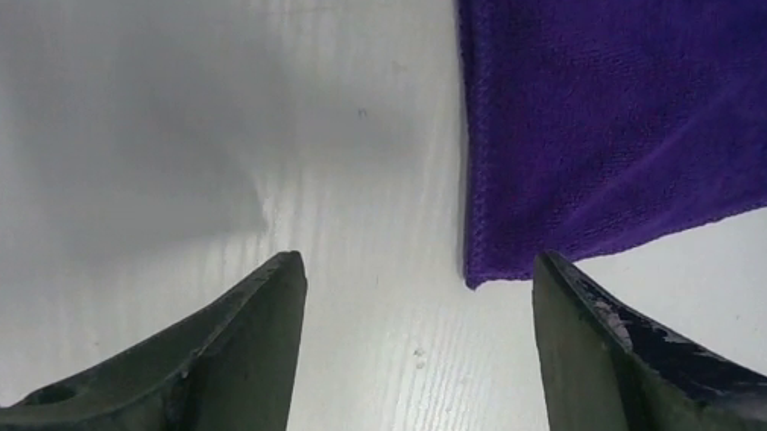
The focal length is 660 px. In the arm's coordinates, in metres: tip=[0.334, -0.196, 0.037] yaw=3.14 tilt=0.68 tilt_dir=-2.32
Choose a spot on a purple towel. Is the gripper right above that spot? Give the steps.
Purple towel: at (682, 44)
Spot straight below the gripper: (367, 219)
Offset right in the image: about 0.103 m
Offset up in the image: about 0.036 m
Image right, in the arm's axes = (cos(yaw), sin(yaw)) = (cos(3.14), sin(3.14)) = (-1.000, 0.002)
Image up, in the arm's axes = (-sin(yaw), cos(yaw)) = (-0.002, -1.000)
Move = offset right * image right + offset up * image up = 0.103 * (-1.000, 0.002) + 0.036 * (-0.002, -1.000) = (-0.103, -0.036) m
Goal = tip + move = (0.334, -0.196) + (-0.103, -0.036) = (0.231, -0.232) m
Length of the move = sqrt((-0.103)^2 + (-0.036)^2) = 0.109 m
Lined up (within 0.02 m)? 0.109 >= 0.02, so no
